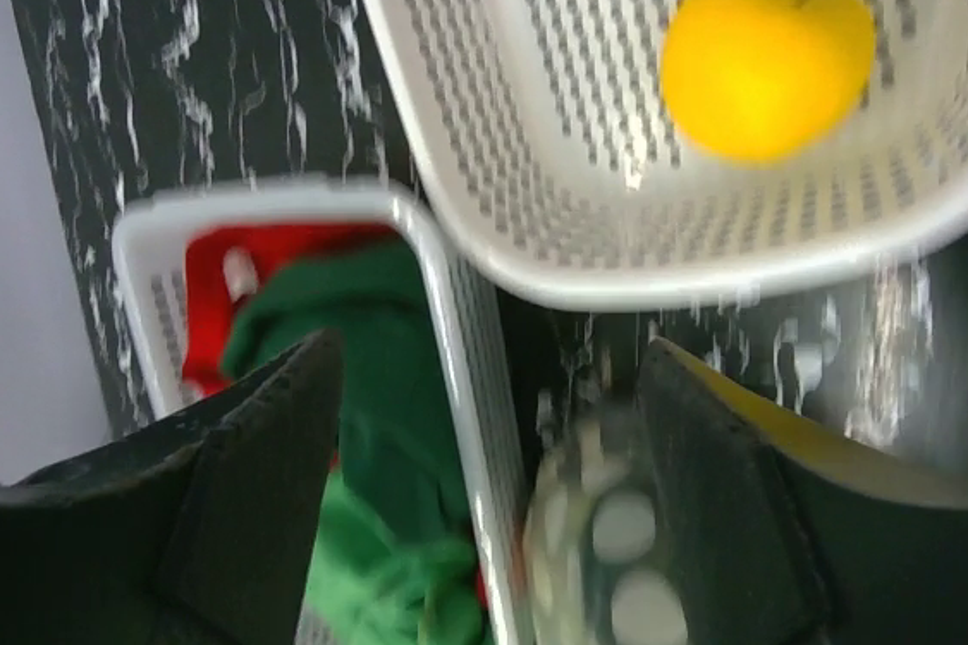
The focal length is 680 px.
Question: which way does the lemon need to move to get to the bag seen at x=614, y=565? left or right?
Answer: left

Question: Say the robot moves its gripper 10 inches forward in the direction it's pointing. Would the fingertips end up short of where they'd be level with the lemon? (Y/N)
Answer: N

Question: Image-space vertical direction of the bag seen at x=614, y=565 relative to the lemon: up or down?
Answer: down

